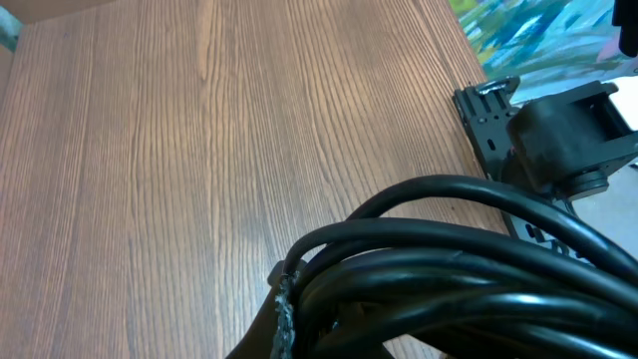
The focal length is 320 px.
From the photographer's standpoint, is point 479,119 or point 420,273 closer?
point 420,273

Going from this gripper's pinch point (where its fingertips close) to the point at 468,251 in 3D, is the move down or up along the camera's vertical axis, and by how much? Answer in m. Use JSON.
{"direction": "up", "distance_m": 0.017}

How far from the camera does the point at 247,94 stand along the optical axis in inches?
20.21

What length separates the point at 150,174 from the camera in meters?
0.484

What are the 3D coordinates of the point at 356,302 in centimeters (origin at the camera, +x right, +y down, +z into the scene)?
(0.9, 2.9, 7.6)

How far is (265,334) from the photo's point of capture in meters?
0.063

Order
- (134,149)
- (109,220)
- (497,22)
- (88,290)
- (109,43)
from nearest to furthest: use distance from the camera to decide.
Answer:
(88,290)
(109,220)
(134,149)
(109,43)
(497,22)

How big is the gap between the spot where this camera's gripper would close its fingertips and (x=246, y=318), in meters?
0.336

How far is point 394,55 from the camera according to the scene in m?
0.503

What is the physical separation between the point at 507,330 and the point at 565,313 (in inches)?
0.45

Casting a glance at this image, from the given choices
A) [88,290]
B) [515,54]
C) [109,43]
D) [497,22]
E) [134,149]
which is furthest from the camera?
[515,54]

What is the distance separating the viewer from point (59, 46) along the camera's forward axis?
61.6 centimetres

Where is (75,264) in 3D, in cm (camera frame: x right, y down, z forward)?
(-34.1, 11.8, 44.6)

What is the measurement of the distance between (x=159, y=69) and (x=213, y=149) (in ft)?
0.665

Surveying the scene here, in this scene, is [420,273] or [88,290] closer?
[420,273]

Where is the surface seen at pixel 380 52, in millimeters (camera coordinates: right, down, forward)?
(95, -201, 509)

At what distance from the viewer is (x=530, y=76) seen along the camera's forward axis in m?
1.186

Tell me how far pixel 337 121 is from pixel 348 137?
0.031 meters

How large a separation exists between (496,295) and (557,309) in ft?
0.040

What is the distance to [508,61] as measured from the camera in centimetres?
108.6

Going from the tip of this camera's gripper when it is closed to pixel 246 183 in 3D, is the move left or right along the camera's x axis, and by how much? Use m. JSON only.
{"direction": "left", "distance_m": 0.102}

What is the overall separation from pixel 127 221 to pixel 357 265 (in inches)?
18.77

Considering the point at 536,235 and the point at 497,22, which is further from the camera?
the point at 497,22

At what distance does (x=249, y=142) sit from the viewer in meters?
0.480

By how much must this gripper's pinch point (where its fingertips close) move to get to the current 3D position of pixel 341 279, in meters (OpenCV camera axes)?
(0.006, -0.009, -0.016)

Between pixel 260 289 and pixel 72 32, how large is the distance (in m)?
0.633

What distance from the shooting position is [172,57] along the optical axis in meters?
0.565
